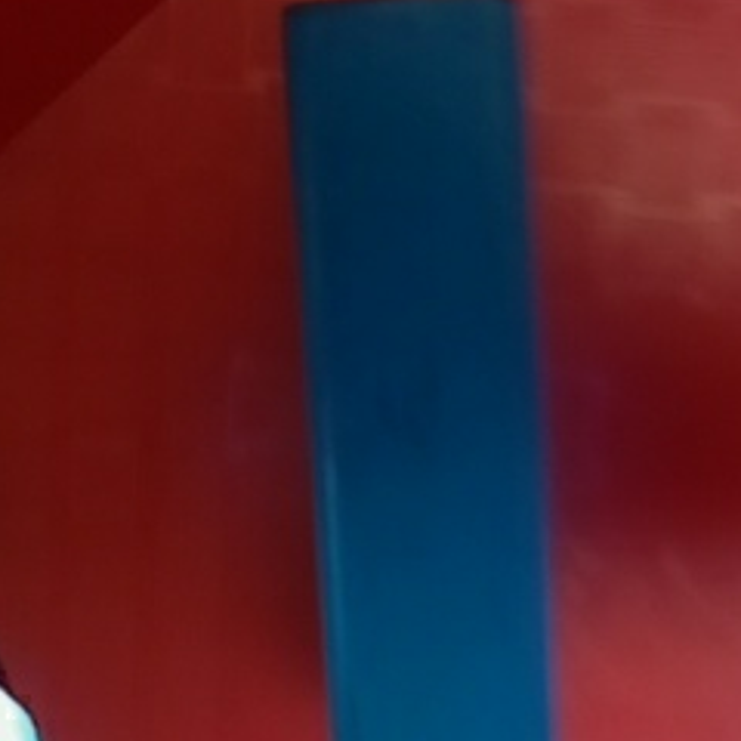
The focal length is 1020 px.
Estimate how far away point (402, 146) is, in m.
0.104
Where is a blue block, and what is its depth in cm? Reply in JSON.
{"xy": [418, 436], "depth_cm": 10.9}
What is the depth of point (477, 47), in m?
0.103
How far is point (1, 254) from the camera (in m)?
0.119
